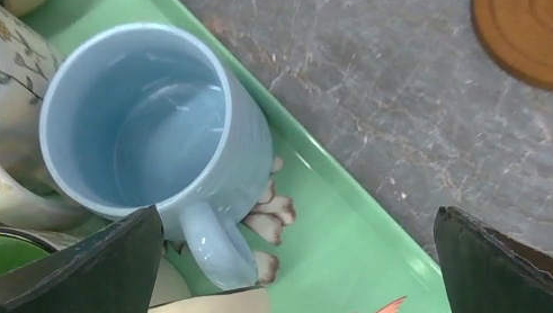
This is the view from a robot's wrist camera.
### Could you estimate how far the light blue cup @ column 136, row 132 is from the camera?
~30.2 centimetres

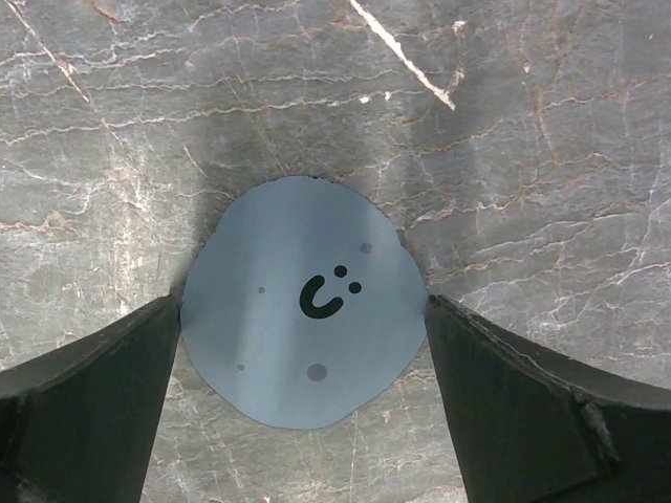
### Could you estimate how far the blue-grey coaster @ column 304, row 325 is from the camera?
~15.5 centimetres

